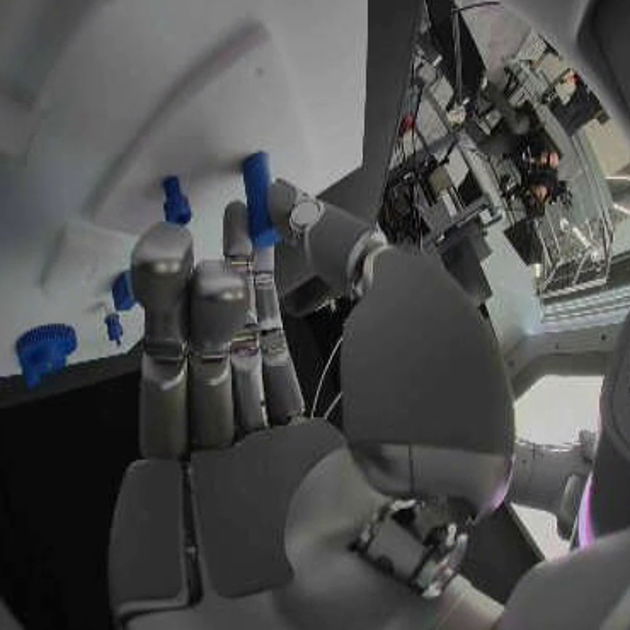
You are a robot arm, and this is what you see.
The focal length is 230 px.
<question>The spot at (106,256) — depth?
Options: 33.1 centimetres | 11.0 centimetres | 19.1 centimetres</question>
<answer>11.0 centimetres</answer>
<question>Distance of the spot at (179,205) from camera < 4 centimetres?
Options: No | Yes</question>
<answer>No</answer>
<question>At what distance from the camera does the spot at (302,181) appear?
Options: 85.4 centimetres | 8.5 centimetres | 39.6 centimetres | 18.3 centimetres</question>
<answer>18.3 centimetres</answer>
<question>Let me know the depth of the blue peg seen at (257,196).
Options: 35.6 centimetres | 11.8 centimetres | 61.9 centimetres | 20.4 centimetres</question>
<answer>11.8 centimetres</answer>
